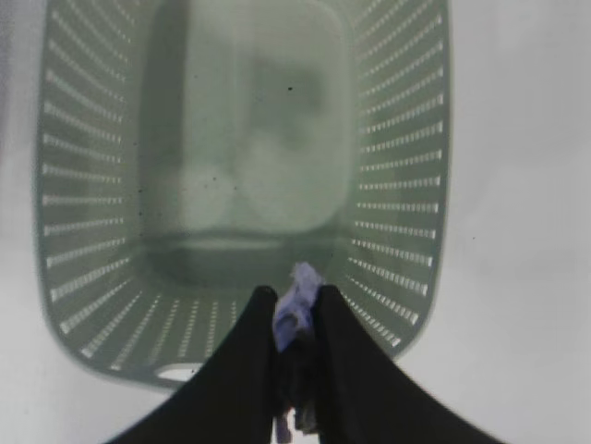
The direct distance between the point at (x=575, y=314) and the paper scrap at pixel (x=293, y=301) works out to 10 in.
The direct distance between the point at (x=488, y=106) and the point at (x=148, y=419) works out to 11 in.
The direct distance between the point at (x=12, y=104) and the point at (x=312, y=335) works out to 9 in.
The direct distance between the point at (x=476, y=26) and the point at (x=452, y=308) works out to 7 in.
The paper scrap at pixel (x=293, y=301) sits 4 in from the camera.
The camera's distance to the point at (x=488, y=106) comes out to 11 in.
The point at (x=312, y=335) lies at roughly 4 in from the camera.
